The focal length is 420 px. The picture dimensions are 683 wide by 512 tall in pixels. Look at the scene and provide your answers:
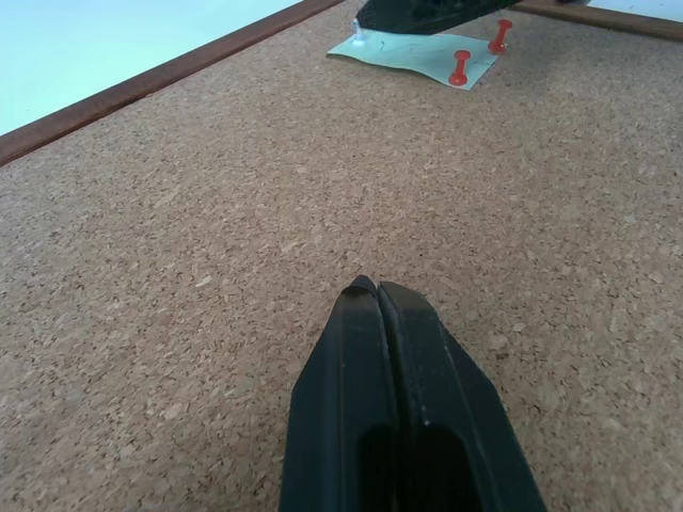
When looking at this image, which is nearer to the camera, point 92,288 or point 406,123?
point 92,288

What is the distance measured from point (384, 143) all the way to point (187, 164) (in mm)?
72

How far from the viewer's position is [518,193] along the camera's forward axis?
132 millimetres

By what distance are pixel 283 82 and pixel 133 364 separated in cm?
14.0

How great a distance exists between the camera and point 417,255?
0.384ft

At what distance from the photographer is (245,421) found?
0.292 feet

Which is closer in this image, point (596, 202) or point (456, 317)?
point (456, 317)

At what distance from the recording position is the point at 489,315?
0.10 meters

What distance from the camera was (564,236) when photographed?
4.69 inches

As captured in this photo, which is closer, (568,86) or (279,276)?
(279,276)

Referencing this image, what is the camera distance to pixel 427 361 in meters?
0.07

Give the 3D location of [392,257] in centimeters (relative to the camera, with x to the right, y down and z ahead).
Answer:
(1.4, 0.0, 11.7)

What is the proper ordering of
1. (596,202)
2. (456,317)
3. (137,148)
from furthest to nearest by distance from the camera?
1. (137,148)
2. (596,202)
3. (456,317)

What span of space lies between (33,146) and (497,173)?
177 mm

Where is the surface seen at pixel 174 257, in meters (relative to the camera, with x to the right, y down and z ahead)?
(-0.049, 0.000, 0.121)

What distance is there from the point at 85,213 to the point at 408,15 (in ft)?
0.47

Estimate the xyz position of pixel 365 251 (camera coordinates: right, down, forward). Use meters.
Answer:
(0.006, -0.002, 0.119)

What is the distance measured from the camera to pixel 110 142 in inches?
6.45

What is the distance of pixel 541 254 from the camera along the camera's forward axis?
115mm

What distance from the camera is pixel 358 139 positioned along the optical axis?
155 millimetres

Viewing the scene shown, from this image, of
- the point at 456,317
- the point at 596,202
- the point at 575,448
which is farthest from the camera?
the point at 596,202

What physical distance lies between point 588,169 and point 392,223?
7.1cm
